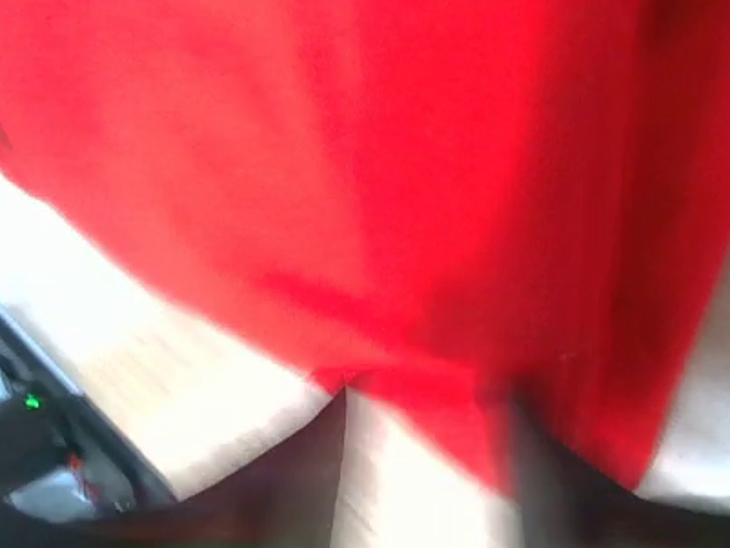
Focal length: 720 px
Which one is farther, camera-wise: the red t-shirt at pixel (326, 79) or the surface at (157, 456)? The surface at (157, 456).
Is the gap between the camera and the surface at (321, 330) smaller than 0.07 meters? No.
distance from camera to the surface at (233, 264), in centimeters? 18.8 centimeters.
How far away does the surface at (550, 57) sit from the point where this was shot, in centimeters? 10.1 centimeters.
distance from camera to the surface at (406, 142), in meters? 0.126 meters.
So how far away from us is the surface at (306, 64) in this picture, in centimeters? 13.4 centimeters.
